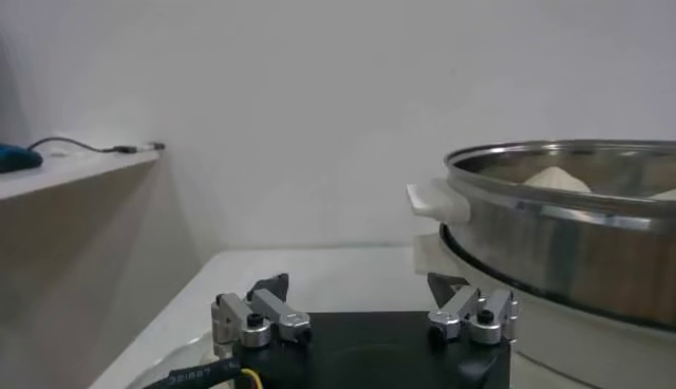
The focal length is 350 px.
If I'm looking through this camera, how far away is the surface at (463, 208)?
About 0.278 metres from the camera.
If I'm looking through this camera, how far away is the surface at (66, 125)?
About 0.680 metres from the camera.
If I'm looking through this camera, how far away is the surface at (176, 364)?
About 0.397 metres from the camera.
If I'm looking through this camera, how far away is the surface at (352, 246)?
About 0.703 metres from the camera.
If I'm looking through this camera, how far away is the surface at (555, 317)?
About 0.226 metres from the camera.
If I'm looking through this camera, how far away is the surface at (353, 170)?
About 0.668 metres from the camera.
